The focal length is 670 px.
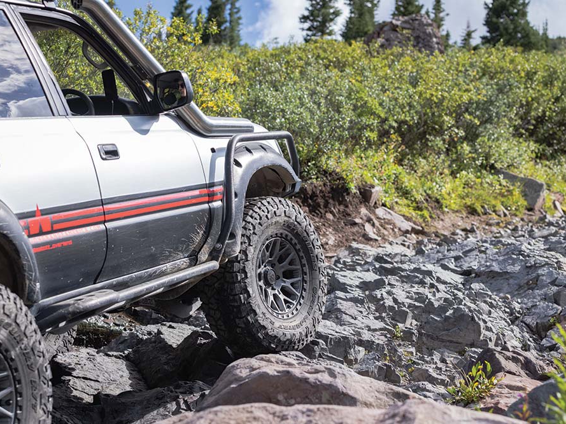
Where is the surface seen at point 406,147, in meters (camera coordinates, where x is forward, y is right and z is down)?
(13.99, 2.57, -1.35)

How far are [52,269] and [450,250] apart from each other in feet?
21.1

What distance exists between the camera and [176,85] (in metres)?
3.76

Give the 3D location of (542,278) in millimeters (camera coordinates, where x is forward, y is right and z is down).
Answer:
(6626, 2565, 656)

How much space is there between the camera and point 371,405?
289cm

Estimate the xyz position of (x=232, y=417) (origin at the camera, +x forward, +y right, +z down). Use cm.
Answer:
(234, -17, 71)

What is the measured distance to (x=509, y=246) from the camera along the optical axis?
8.16 metres

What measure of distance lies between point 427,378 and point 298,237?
1237 mm

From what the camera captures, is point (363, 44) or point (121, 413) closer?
point (121, 413)

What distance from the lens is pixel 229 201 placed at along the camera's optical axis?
400 centimetres

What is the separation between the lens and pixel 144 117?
379cm

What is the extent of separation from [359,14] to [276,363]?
164 feet

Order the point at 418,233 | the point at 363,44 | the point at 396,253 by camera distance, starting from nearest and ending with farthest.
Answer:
the point at 396,253 < the point at 418,233 < the point at 363,44

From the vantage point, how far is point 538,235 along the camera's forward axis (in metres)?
10.0

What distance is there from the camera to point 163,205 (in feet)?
11.7

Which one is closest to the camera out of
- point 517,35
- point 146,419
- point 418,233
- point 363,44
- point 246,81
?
point 146,419

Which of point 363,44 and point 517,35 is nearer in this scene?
point 363,44

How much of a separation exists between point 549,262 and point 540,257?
260 mm

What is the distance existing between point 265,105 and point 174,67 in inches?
65.2

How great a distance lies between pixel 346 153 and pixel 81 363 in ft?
25.2

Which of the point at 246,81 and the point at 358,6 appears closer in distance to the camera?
the point at 246,81

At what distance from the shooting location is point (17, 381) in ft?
8.62

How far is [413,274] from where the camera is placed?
21.7ft
